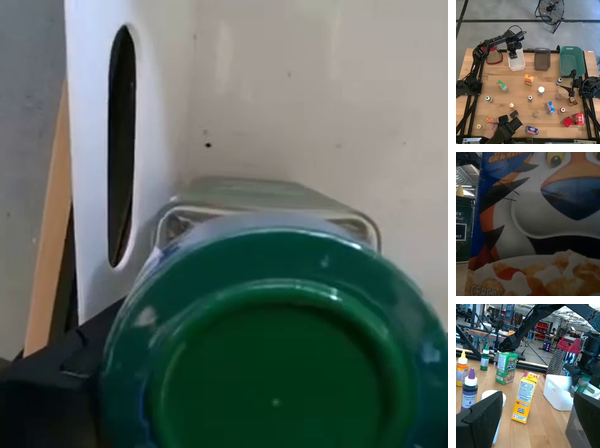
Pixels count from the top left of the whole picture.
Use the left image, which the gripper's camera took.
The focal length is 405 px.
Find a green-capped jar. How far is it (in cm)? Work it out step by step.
Position in the image: (279, 336)
Opposite edges: (111, 329), (442, 329)
Span in the image = 442 − 111 = 331 px
Physical span ≈ 4.9 cm
Depth = focal length × physical span / span in the image = 405 × 4.9 / 331 = 6.0 cm
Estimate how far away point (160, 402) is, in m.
0.058
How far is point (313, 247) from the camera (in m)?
0.058
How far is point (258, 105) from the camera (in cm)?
14.0
